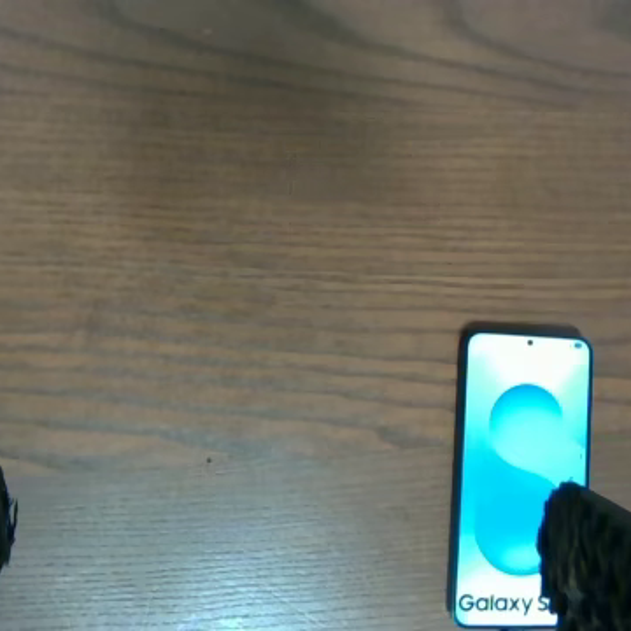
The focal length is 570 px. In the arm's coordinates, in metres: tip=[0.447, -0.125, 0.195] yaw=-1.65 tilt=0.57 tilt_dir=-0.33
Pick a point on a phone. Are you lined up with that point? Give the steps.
Phone: pixel (523, 405)
Going straight down, the gripper lands at: (210, 417)
Gap right in the picture ≈ 0.167 m
Gap up in the picture ≈ 0.006 m
Picture right, in the arm's axes = (cos(yaw), sin(yaw)) = (cos(-1.65), sin(-1.65)) = (-0.079, -0.997)
Picture up, in the arm's axes = (-sin(yaw), cos(yaw)) = (0.997, -0.079)
Move = gap right × picture right + gap up × picture up = 0.167 × (-0.079, -0.997) + 0.006 × (0.997, -0.079) = (-0.007, -0.167) m
Goal = tip + move = (0.447, -0.125) + (-0.007, -0.167) = (0.440, -0.292) m
Distance to move = √((-0.007)² + (-0.167)²) = 0.167 m
Lined up (within 0.02 m)? 0.167 ≥ 0.02, so no
